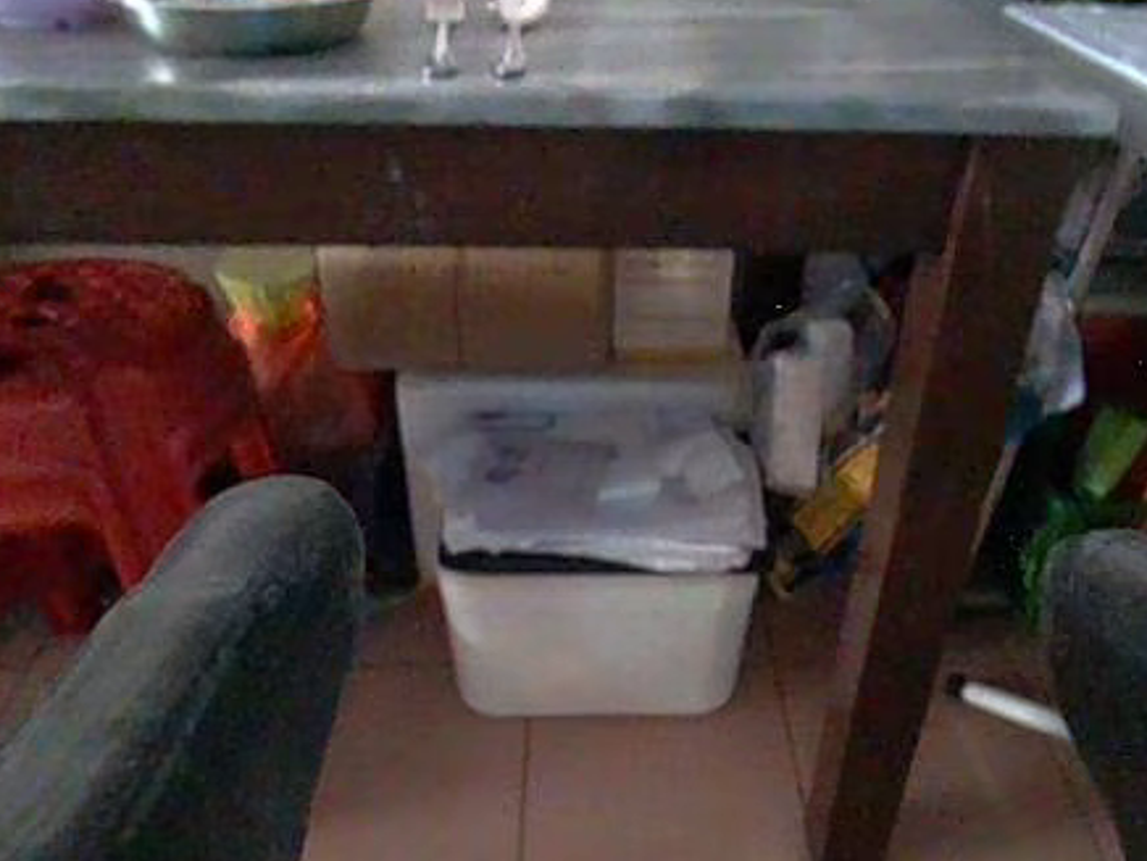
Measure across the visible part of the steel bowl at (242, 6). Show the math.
Actual size ≈ 13.2 cm
Edges: (117, 6), (369, 6)
Apparent size = 369 - 117 = 252 px
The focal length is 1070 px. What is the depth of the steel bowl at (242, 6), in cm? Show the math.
Depth = focal length * actual size / apparent size = 1070 * 13.2 / 252 = 56.0 cm
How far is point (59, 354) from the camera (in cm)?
83.1
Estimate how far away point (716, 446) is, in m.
1.061
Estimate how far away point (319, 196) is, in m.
0.595
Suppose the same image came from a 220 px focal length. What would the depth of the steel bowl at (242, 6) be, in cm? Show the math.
Depth = focal length * actual size / apparent size = 220 * 13.2 / 252 = 11.5 cm
